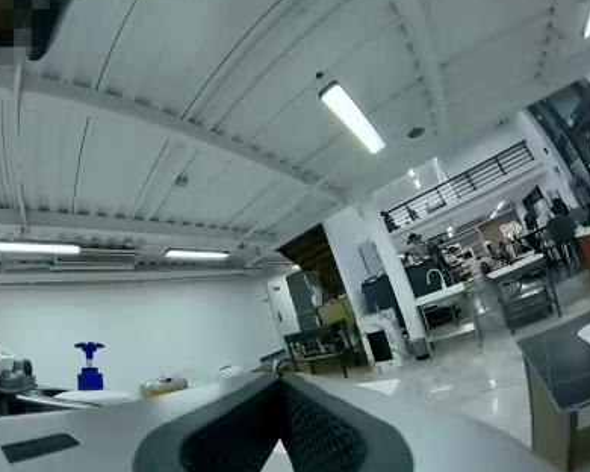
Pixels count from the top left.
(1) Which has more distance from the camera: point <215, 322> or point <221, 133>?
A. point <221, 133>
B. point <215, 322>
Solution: B
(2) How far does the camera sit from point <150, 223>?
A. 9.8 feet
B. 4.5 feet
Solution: A
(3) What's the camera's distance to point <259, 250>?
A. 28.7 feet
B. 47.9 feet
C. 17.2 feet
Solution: C
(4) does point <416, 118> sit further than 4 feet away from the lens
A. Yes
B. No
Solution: A
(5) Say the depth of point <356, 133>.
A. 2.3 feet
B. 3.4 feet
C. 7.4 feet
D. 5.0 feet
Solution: C
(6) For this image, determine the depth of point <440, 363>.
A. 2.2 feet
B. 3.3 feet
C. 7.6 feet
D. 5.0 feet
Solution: C
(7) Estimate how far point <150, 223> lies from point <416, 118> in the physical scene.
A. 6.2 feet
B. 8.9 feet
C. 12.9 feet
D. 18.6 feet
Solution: C
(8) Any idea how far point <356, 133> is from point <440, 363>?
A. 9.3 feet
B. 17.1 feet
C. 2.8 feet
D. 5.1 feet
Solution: A
